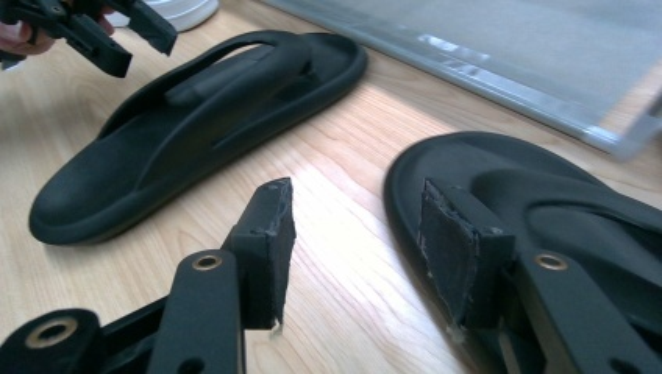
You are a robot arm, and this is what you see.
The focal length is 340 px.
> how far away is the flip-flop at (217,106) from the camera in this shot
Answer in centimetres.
22.5cm
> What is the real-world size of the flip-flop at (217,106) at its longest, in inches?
10.9in
